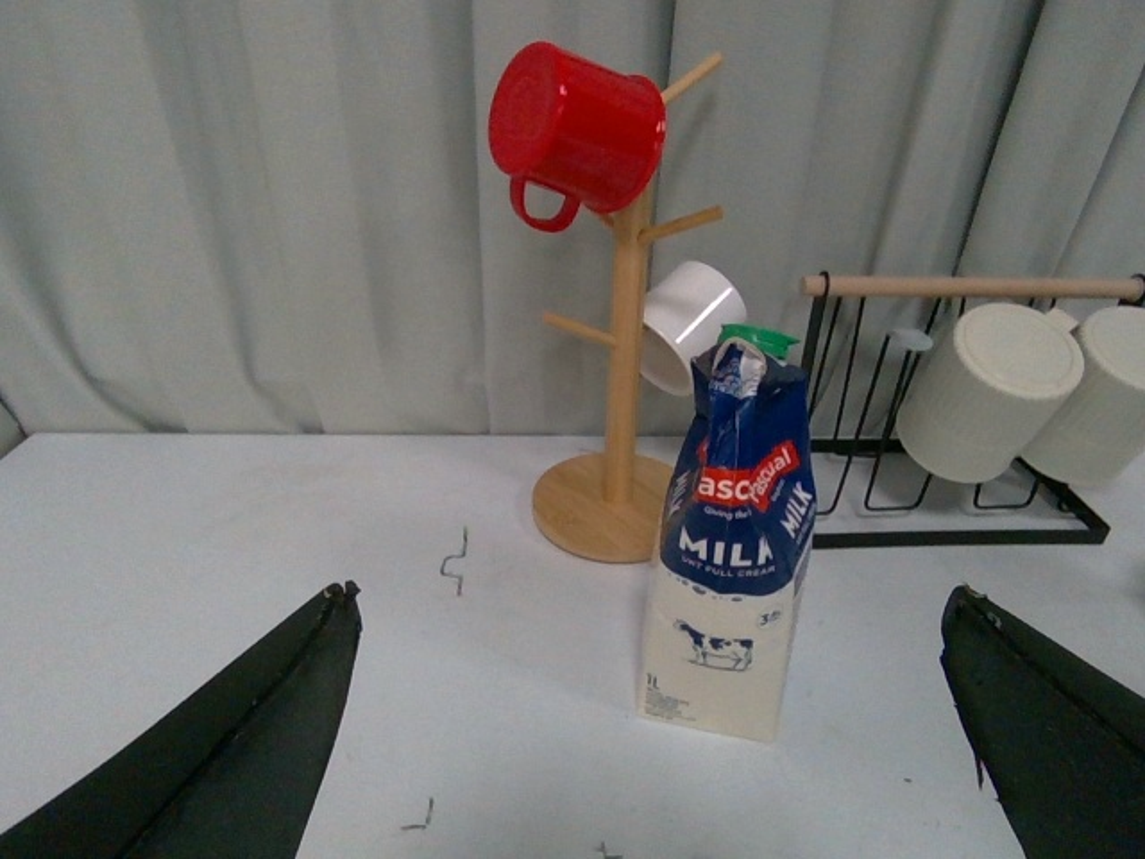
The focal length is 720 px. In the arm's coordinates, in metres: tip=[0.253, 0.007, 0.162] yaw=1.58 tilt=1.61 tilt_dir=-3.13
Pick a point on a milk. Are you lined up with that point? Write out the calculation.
Milk: at (730, 535)
Where the gripper would land if it went straight down: below the image
Offset right in the image ~ 0.063 m
Offset up in the image ~ 0.165 m
Image right, in the arm's axes = (cos(yaw), sin(yaw)) = (cos(1.58), sin(1.58)) = (-0.009, 1.000)
Image up, in the arm's axes = (-sin(yaw), cos(yaw)) = (-1.000, -0.009)
Move = offset right * image right + offset up * image up = 0.063 * (-0.009, 1.000) + 0.165 * (-1.000, -0.009) = (-0.166, 0.062) m
Target = tip + move = (0.253, 0.007) + (-0.166, 0.062) = (0.087, 0.069) m
Distance to move = sqrt((-0.166)**2 + 0.062**2) = 0.177 m
Lined up (within 0.02 m)? 0.177 >= 0.02, so no
